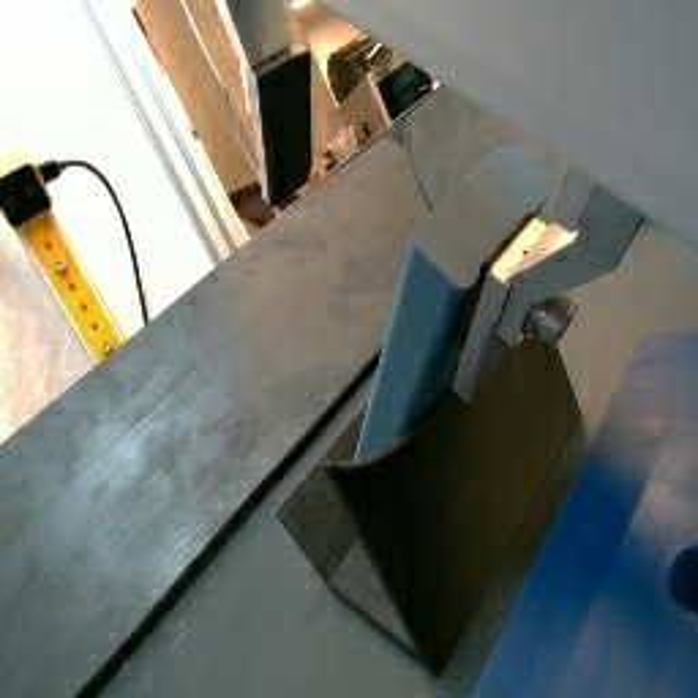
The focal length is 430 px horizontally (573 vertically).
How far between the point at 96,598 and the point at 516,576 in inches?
11.90

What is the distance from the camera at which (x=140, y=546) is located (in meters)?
0.334

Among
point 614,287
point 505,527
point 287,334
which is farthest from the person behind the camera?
point 287,334

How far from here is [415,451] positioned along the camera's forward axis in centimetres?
15.3

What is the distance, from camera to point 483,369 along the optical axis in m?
0.118

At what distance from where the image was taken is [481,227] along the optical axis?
110 millimetres

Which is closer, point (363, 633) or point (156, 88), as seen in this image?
point (363, 633)

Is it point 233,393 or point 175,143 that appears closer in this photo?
point 233,393

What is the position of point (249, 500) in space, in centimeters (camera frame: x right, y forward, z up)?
(-7.6, 35.3, -9.2)

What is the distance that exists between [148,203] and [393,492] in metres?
0.506

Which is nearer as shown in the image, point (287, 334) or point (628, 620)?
point (628, 620)

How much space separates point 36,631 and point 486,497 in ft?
1.078

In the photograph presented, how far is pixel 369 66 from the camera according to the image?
9.614 ft

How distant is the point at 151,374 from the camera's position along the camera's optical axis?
415 millimetres

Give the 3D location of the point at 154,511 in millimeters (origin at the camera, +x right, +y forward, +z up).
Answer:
(-153, 348, -98)

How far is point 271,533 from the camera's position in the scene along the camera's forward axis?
31.2cm

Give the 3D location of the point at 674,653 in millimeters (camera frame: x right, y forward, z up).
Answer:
(57, 73, -39)

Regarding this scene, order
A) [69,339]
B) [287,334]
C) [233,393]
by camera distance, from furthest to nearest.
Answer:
[69,339]
[287,334]
[233,393]

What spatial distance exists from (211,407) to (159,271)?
0.223 metres

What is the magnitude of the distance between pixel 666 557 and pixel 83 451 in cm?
41.6

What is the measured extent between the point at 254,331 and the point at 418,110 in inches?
13.52

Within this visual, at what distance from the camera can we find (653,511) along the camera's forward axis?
0.303ft

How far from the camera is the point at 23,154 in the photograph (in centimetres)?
42.6
